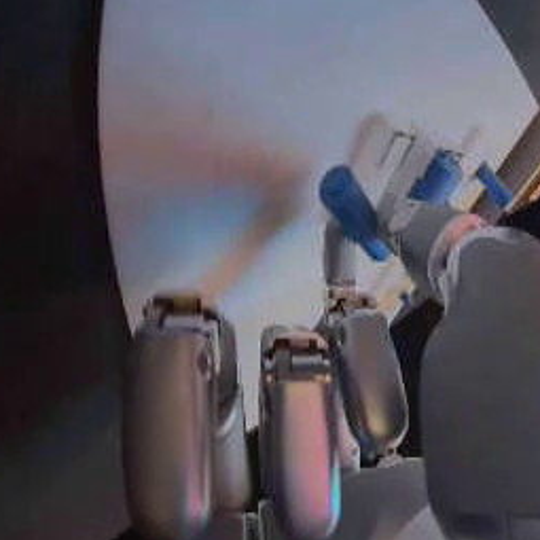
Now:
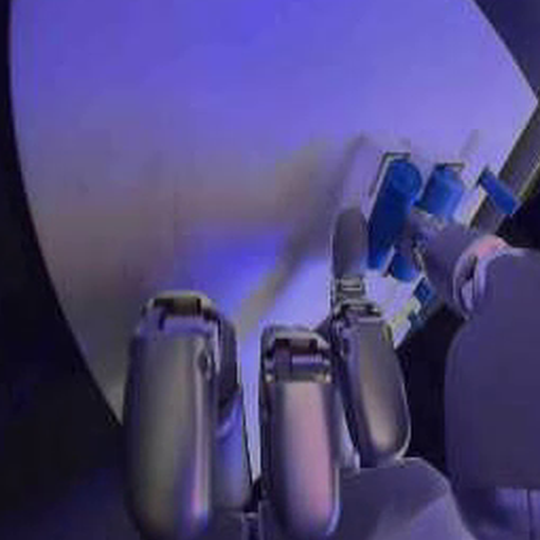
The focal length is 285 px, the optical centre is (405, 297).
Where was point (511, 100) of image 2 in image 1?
[512, 104]
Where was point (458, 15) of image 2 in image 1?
[468, 22]
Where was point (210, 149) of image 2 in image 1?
[255, 105]
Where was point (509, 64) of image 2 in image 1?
[512, 70]
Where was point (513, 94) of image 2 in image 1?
[514, 98]
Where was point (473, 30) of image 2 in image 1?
[480, 36]
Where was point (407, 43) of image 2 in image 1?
[422, 41]
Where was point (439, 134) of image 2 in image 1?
[443, 124]
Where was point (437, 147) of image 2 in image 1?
[441, 134]
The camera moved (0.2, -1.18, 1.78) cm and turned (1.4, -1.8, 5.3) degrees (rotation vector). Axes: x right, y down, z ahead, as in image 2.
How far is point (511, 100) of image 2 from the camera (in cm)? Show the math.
Match in image 1: (512, 104)
Lens distortion: too large to triangulate
Estimated depth ≈ 22.3 cm
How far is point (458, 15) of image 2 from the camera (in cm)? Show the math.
Match in image 1: (468, 22)
Lens distortion: too large to triangulate
Estimated depth ≈ 10.7 cm
